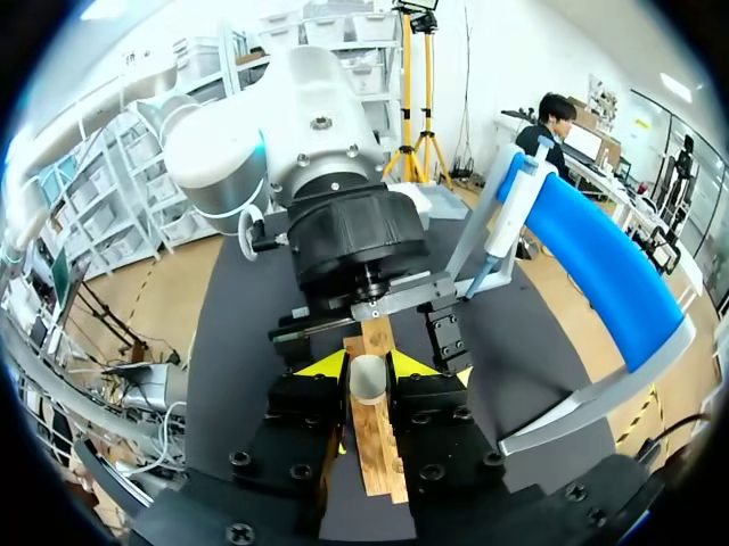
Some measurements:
(1) what depth is the spot at pixel (404, 240) at
Solution: around 9.6cm
(2) How far off is the spot at pixel (404, 240) from the spot at pixel (400, 236)?
Solution: around 0.3cm
(3) what depth is the spot at pixel (506, 124) at
Solution: around 167.8cm
(4) Please tell me the depth of the spot at pixel (400, 236) as seen from the camera.
Solution: around 9.5cm
